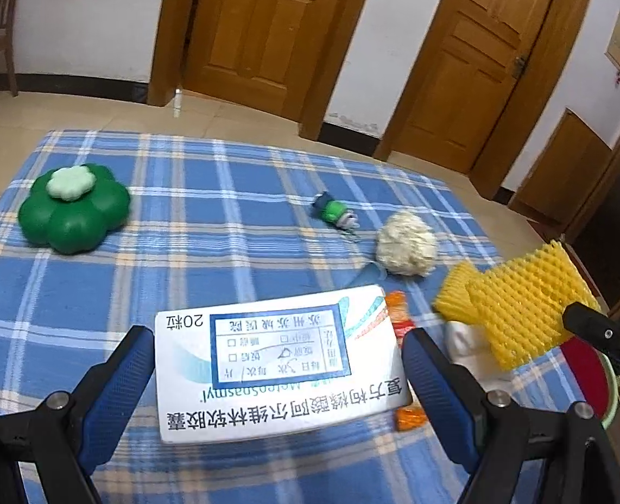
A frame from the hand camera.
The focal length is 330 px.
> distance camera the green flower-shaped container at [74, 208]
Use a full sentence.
The green flower-shaped container at [74, 208] has a depth from the camera of 0.195 meters.
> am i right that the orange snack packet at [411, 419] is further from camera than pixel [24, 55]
Nope.
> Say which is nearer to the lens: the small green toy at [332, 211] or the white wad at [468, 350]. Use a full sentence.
Comparing how far the small green toy at [332, 211] and the white wad at [468, 350] are from the camera, the nearer is the white wad.
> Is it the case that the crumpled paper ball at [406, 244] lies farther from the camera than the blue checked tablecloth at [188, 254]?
Yep.
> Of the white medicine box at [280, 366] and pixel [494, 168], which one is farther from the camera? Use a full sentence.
Seen from the camera, of pixel [494, 168] and the white medicine box at [280, 366] the further one is pixel [494, 168].
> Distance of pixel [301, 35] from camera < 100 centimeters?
Nope.
